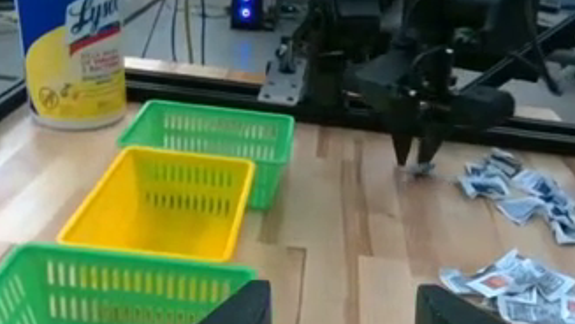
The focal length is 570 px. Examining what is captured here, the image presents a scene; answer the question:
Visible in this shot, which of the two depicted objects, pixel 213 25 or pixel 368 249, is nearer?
pixel 368 249

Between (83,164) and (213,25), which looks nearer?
(83,164)

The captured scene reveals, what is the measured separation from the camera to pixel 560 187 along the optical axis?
0.63m

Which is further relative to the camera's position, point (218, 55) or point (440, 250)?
point (218, 55)

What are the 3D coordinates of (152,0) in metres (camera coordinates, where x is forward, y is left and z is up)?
(3.825, 0.880, 1.042)

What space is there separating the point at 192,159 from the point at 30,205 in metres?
0.15

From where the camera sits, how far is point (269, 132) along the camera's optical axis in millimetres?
601

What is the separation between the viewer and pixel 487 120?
54.5 cm

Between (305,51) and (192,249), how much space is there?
0.33 metres

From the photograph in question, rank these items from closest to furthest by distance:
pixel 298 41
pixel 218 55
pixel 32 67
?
1. pixel 32 67
2. pixel 298 41
3. pixel 218 55

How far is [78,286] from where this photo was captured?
0.36m

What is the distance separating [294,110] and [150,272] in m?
0.41

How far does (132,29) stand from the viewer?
3.69 meters

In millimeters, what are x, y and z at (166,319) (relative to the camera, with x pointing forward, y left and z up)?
(366, 79, -103)

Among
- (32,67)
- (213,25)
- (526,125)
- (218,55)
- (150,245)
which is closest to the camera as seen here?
(150,245)

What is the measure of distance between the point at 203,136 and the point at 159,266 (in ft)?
0.88

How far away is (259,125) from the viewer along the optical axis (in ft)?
1.97

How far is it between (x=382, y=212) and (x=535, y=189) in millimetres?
194

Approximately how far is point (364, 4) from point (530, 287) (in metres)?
0.37

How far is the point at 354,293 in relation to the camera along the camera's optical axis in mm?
435

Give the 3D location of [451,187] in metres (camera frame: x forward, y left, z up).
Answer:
(0.611, -0.177, -0.028)

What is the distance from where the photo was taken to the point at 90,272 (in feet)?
1.17

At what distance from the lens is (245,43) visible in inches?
150.20
